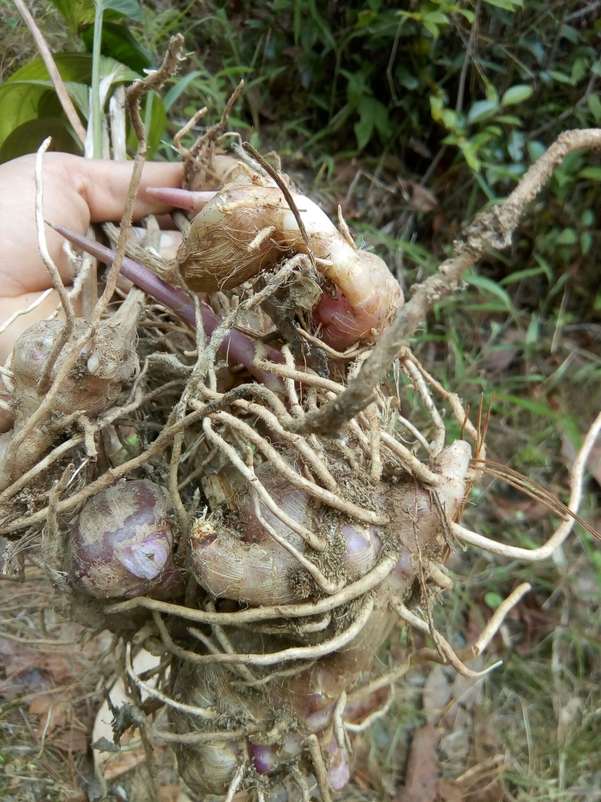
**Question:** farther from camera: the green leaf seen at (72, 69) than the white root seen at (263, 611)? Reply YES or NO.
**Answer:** YES

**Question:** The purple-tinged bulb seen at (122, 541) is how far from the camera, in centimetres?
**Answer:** 15.3cm

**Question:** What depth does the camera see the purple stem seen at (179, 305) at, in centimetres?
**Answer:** 17.8cm

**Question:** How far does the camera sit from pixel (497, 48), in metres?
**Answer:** 0.289m

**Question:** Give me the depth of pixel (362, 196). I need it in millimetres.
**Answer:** 328mm

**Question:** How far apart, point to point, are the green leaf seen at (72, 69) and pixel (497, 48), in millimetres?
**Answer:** 190mm

